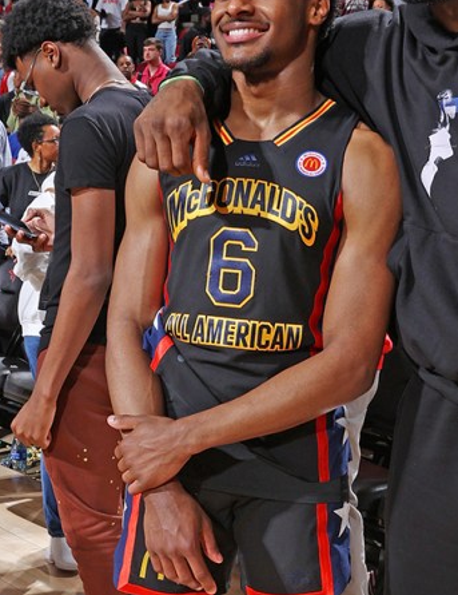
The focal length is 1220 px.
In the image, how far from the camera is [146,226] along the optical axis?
2215 millimetres

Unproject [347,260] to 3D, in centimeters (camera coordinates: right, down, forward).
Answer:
(20, -6, 203)

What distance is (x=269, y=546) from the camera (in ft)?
6.80

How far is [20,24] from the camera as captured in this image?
2995mm

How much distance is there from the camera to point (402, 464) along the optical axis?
2050mm

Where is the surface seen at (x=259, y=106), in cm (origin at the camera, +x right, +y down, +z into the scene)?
(5, -32, 211)

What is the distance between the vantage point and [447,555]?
77.5 inches

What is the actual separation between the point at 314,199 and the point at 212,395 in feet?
1.24

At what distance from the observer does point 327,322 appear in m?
2.05

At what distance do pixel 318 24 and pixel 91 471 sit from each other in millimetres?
1332

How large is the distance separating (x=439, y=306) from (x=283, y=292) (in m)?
0.27

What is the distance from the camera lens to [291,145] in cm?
206

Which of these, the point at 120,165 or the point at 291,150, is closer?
the point at 291,150

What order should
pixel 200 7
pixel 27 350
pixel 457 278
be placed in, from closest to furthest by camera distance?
pixel 457 278 → pixel 27 350 → pixel 200 7

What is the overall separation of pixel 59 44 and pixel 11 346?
316 centimetres

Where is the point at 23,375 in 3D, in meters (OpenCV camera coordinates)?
(-0.89, 0.34, 5.36)

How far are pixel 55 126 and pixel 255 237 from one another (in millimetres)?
3650

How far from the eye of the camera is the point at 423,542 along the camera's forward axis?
2.00 metres

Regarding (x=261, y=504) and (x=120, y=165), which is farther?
(x=120, y=165)

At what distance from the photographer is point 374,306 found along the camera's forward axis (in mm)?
2030

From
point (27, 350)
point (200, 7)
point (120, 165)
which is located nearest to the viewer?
point (120, 165)

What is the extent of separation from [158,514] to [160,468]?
0.27ft

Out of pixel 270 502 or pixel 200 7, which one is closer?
pixel 270 502
